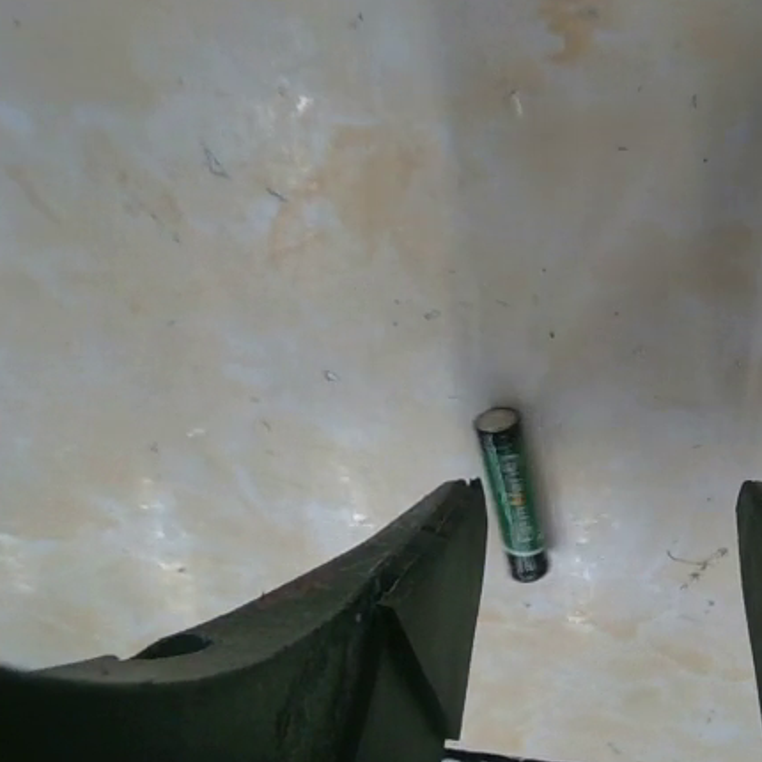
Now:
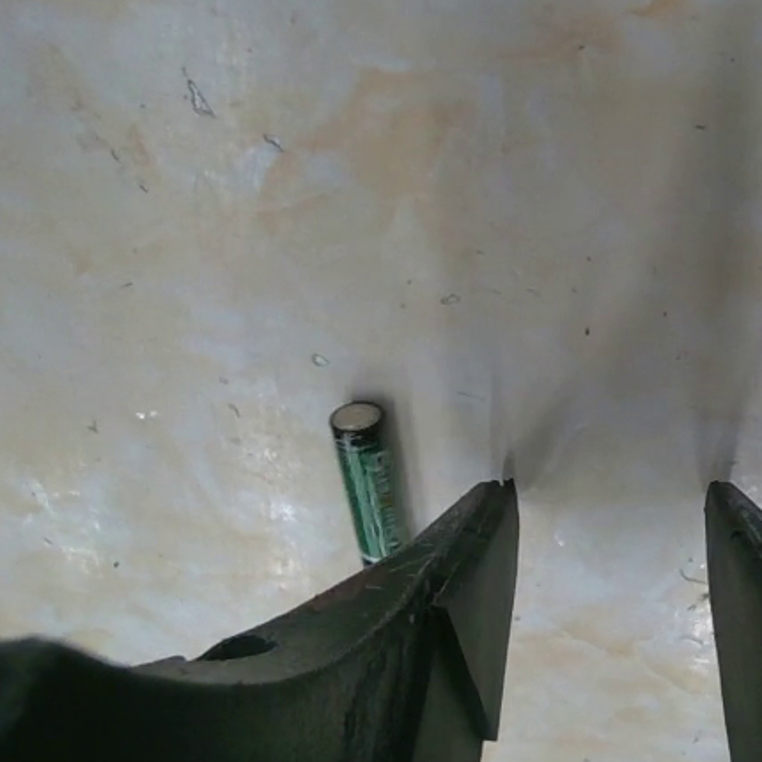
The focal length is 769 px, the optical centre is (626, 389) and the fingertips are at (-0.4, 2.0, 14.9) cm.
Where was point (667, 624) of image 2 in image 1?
[664, 605]
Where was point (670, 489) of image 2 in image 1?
[648, 475]
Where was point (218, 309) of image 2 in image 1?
[245, 337]
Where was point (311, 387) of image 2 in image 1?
[325, 400]
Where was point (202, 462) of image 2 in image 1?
[244, 473]
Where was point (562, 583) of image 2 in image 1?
[561, 571]
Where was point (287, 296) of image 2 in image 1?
[299, 322]
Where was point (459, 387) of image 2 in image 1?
[450, 391]
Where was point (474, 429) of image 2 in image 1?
[466, 429]
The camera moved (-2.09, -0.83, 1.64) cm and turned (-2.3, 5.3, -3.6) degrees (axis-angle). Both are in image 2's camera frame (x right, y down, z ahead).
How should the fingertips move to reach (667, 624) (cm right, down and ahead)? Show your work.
Same point in image 1: (664, 605)
Lens distortion: small
Corrected for the turn = (664, 605) rotated by (2.3, -5.3, 3.6) degrees = (580, 572)
Disparity in x = 580 − 667 = -87 px
Pixels from centre = 580 − 626 = -46 px
Depth = (focal length × move right − pixels from centre × move ahead) ÷ disparity = (769 × (-2.09) − (-46) × 1.64) ÷ (-87) = (-1607.21 − (-75.44)) ÷ (-87) = -1531.77 ÷ (-87) = 17.6 cm
Right of the camera = (x − centre x) × depth ÷ focal length = (667 − 626) × 17.6 ÷ 769 = 0.9 cm
Down from the camera = (y − centre y) × depth ÷ focal length = (624 − 389) × 17.6 ÷ 769 = 5.4 cm
From the fingertips = (right, down, depth) − fingertips = (0.9, 5.4, 17.6) − (-0.4, 2.0, 14.9) = (1.3, 3.4, 2.7) cm
Between the fingers? no
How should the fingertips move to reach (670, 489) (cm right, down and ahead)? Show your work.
Same point in image 1: (648, 475)
Lens distortion: small
Corrected for the turn = (648, 475) rotated by (2.3, -5.3, 3.6) degrees = (572, 443)
Disparity in x = 572 − 670 = -98 px
Pixels from centre = 572 − 626 = -54 px
Depth = (focal length × move right − pixels from centre × move ahead) ÷ disparity = (769 × (-2.09) − (-54) × 1.64) ÷ (-98) = (-1607.21 − (-88.56)) ÷ (-98) = -1518.65 ÷ (-98) = 15.5 cm
Right of the camera = (x − centre x) × depth ÷ focal length = (670 − 626) × 15.5 ÷ 769 = 0.9 cm
Down from the camera = (y − centre y) × depth ÷ focal length = (489 − 389) × 15.5 ÷ 769 = 2.0 cm
From the fingertips = (right, down, depth) − fingertips = (0.9, 2.0, 15.5) − (-0.4, 2.0, 14.9) = (1.3, 0.0, 0.6) cm
Between the fingers? yes
